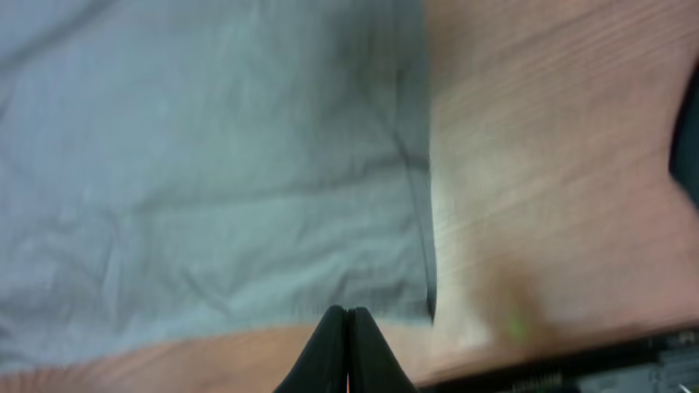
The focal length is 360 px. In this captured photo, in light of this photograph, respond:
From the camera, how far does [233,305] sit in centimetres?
32.6

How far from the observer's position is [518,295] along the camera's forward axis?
299 millimetres

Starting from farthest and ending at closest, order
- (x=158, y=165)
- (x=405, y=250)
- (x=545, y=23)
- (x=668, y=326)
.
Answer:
1. (x=668, y=326)
2. (x=405, y=250)
3. (x=158, y=165)
4. (x=545, y=23)

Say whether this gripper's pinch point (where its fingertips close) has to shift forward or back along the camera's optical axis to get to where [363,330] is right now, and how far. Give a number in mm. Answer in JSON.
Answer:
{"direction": "back", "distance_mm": 18}

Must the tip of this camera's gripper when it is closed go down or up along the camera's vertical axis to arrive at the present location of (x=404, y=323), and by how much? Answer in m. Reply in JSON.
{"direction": "down", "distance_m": 0.084}

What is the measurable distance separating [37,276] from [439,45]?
38.7 cm

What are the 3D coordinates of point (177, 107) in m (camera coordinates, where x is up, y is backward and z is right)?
(0.055, -0.223, -0.107)

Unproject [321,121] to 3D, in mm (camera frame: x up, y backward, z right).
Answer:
(46, -222, -15)

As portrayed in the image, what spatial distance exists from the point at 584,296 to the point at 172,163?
0.343 m

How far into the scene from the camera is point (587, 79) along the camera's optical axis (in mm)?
201

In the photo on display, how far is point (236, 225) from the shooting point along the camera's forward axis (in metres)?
0.271

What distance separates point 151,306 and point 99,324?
0.071m

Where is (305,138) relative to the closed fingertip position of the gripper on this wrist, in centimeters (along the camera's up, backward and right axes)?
(7.2, -13.4, -2.6)

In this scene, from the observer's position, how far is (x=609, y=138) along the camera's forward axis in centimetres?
21.9

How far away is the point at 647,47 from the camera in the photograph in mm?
190

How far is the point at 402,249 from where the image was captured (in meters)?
0.278

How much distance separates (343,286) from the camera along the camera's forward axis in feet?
0.998

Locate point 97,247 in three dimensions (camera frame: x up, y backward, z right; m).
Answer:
(-0.044, -0.293, -0.207)

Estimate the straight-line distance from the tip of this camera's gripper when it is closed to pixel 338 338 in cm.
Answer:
2.3

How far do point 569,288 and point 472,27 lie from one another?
22.9 cm

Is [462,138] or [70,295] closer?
[462,138]

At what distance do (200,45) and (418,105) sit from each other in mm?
132

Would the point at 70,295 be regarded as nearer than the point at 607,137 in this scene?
No

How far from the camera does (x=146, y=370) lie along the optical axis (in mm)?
399

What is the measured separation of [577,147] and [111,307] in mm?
410

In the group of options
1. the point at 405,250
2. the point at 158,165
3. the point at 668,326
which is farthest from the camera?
the point at 668,326

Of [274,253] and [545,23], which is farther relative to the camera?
[274,253]
